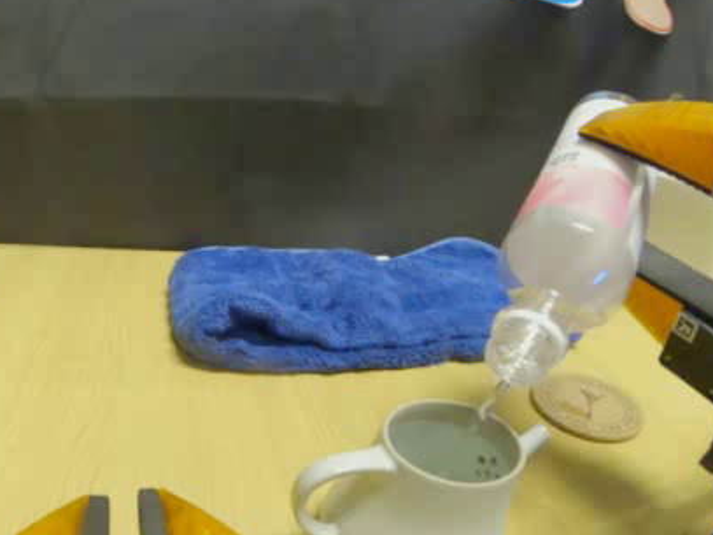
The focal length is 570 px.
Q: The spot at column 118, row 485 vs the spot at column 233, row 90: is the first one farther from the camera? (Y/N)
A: N
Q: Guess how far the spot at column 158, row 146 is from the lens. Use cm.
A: 56.3 cm.
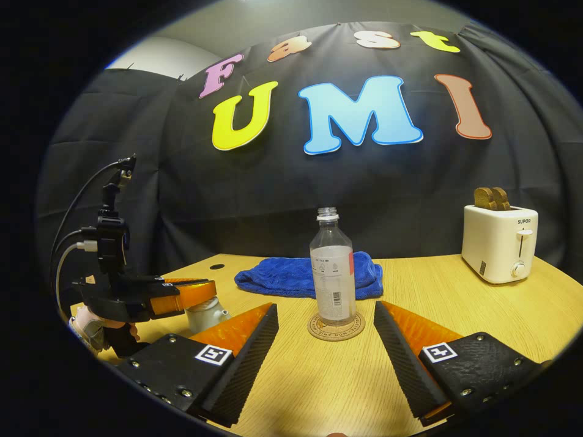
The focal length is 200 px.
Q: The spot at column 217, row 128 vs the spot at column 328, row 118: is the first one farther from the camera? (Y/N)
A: Y
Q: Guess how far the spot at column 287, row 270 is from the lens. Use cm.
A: 45.8 cm.
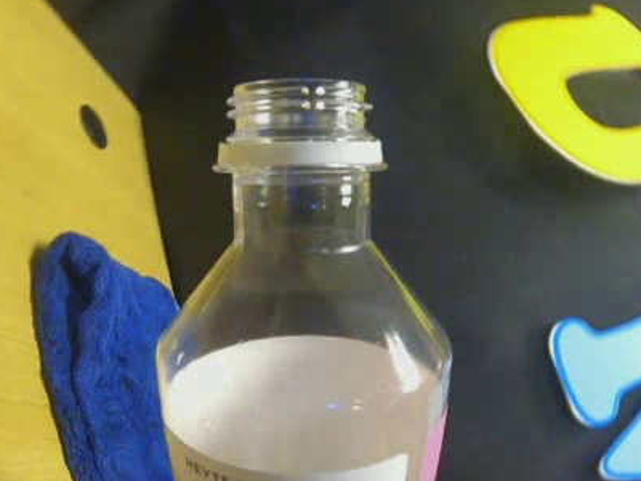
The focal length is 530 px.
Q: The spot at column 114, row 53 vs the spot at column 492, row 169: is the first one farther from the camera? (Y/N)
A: Y
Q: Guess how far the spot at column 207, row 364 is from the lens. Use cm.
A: 8.3 cm.
